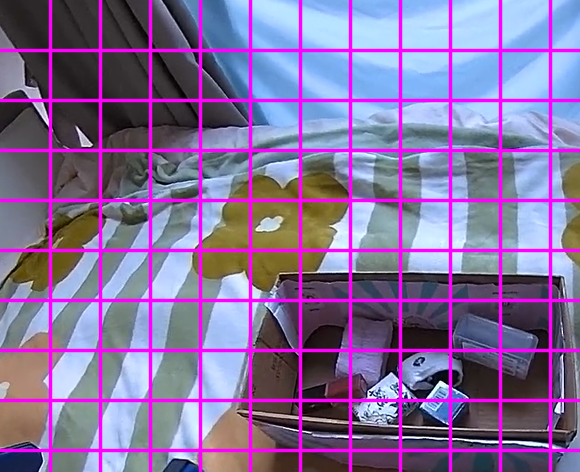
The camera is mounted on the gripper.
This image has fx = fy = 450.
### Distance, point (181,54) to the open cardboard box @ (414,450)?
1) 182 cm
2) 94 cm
2

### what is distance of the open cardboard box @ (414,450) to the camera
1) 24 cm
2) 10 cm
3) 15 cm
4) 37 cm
4

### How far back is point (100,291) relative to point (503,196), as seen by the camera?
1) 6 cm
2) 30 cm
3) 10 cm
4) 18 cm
4

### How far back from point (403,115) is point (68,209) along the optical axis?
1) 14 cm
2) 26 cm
2

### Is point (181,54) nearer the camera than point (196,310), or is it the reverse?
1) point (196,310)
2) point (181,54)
1

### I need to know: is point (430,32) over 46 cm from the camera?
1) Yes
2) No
1

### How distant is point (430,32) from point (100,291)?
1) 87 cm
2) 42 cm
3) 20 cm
1

